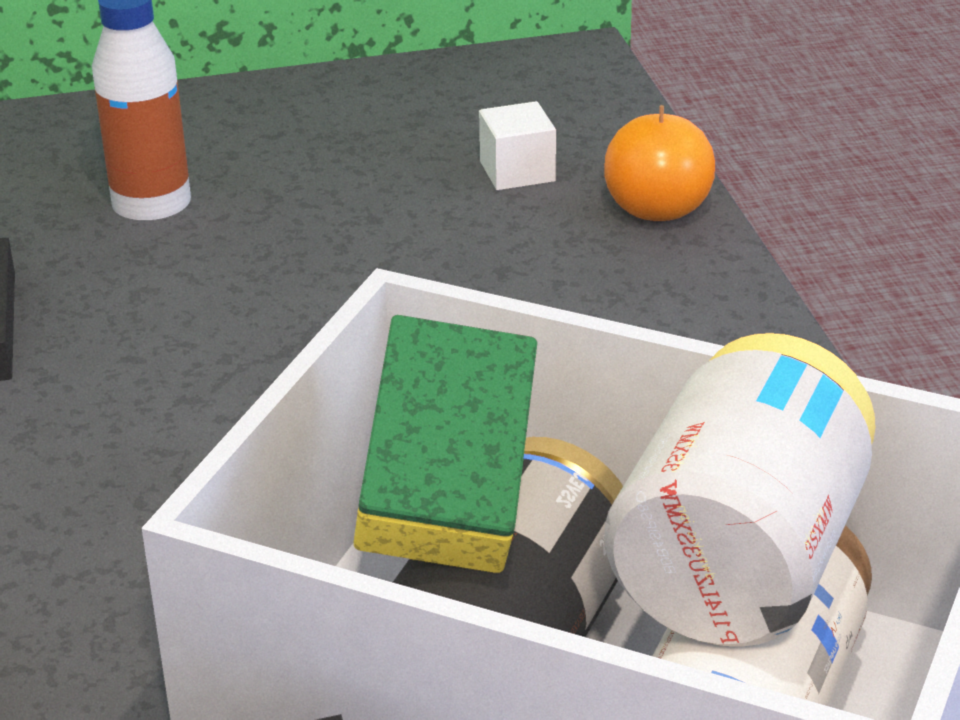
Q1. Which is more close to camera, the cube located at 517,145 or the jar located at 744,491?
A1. The jar

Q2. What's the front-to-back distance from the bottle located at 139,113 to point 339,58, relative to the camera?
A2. Approximately 8.3 in

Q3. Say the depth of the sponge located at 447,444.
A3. Approximately 30.3 in

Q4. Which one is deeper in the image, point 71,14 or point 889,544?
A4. Point 71,14

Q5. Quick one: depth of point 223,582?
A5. Approximately 29.2 in

